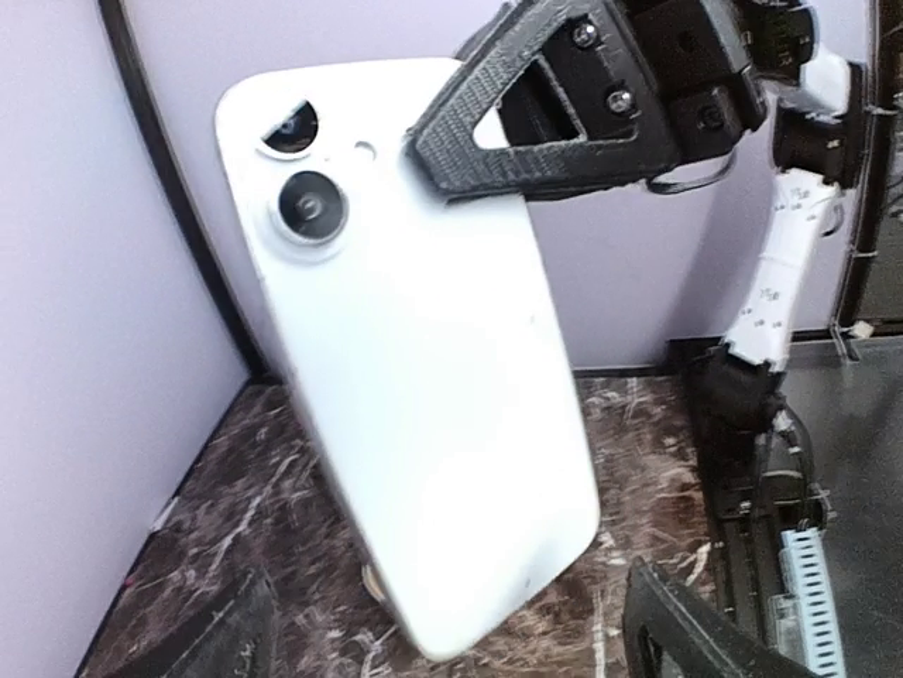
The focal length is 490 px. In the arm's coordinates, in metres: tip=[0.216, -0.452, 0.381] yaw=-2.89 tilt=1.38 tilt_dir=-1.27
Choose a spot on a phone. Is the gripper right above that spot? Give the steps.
Phone: at (428, 370)
Going straight down, the gripper lands at: (478, 642)
Gap right in the image ≈ 0.002 m
Gap up in the image ≈ 0.038 m
Image right, in the arm's axes = (cos(yaw), sin(yaw)) = (cos(-2.89), sin(-2.89)) = (-0.969, -0.249)
Image up, in the arm's axes = (-sin(yaw), cos(yaw)) = (0.249, -0.969)
Move = gap right · image right + gap up · image up = 0.002 · (-0.969, -0.249) + 0.038 · (0.249, -0.969) = (0.008, -0.037) m
Target = tip + move = (0.216, -0.452) + (0.008, -0.037) = (0.224, -0.489) m
Distance to move = √(0.008² + (-0.037)²) = 0.038 m
Lined up (within 0.02 m)? 0.038 ≥ 0.02, so no
